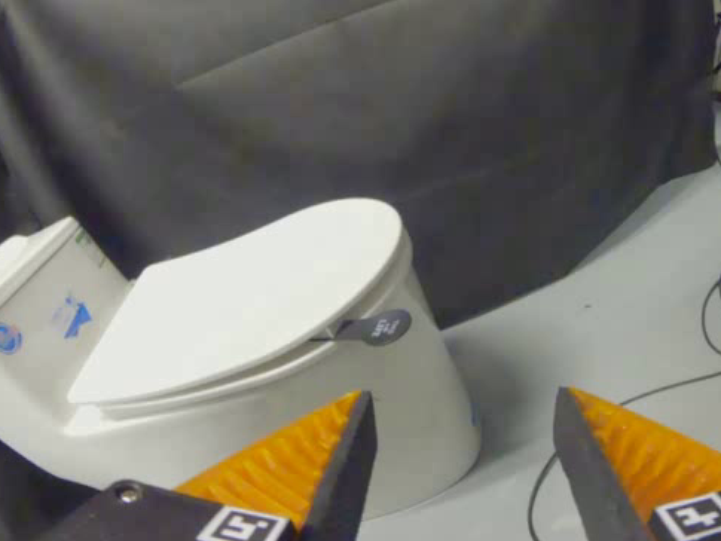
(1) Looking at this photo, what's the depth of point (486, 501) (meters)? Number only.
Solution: 0.488
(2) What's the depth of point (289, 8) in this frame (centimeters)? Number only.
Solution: 62.3
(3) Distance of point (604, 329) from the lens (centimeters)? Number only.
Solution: 65.5
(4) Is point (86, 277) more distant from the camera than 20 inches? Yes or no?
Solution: Yes
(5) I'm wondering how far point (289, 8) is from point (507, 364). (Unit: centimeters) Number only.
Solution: 70.9
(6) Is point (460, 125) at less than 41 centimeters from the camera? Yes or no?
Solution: No
